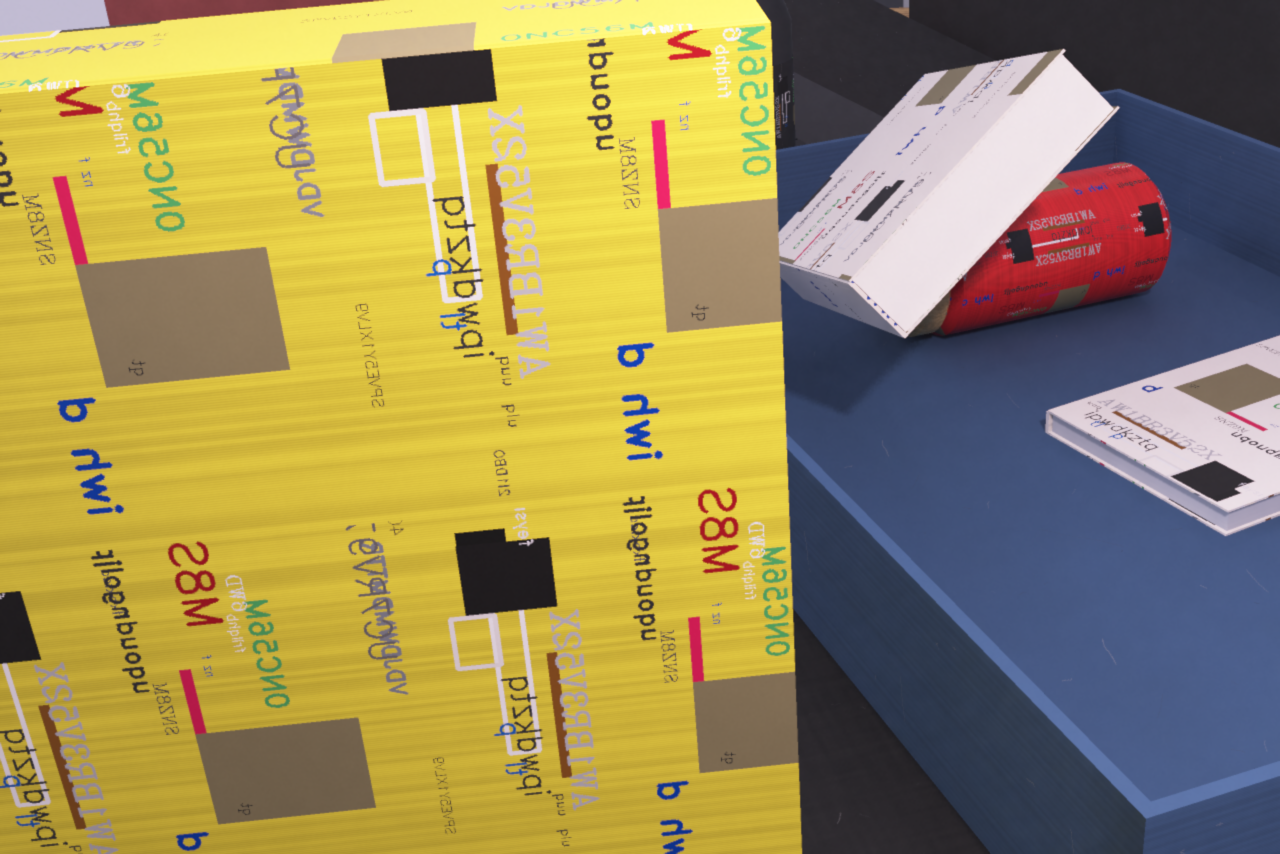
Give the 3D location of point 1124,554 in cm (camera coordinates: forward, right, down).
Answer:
(65.3, 20.5, 5.4)

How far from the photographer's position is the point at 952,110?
73.6 cm

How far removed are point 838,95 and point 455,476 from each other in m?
1.036

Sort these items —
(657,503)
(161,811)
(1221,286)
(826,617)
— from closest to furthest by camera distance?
1. (657,503)
2. (161,811)
3. (826,617)
4. (1221,286)

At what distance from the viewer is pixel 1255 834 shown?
1.396ft

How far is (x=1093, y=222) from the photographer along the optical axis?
0.842 meters

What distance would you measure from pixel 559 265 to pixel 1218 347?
61.6 centimetres

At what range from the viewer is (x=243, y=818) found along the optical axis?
35.7 cm

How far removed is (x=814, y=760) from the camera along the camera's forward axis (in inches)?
21.82

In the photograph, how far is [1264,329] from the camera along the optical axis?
2.763 ft

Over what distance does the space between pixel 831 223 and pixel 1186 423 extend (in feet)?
0.636

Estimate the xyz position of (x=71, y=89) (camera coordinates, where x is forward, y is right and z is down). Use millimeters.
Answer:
(281, -103, -61)

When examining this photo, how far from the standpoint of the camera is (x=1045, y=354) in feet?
2.739

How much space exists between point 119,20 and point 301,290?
2.231m

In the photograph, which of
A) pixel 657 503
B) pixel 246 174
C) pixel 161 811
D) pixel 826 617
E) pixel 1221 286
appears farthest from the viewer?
pixel 1221 286

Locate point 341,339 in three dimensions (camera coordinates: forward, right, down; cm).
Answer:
(30.6, -5.9, -1.7)

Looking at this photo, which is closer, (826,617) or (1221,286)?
(826,617)

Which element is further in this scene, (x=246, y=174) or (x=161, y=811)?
(x=161, y=811)

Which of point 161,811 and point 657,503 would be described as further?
point 161,811

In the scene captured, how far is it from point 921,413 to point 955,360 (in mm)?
67

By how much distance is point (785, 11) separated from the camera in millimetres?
987

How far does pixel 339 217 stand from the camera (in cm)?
29.5

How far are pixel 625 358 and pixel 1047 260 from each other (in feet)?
1.880
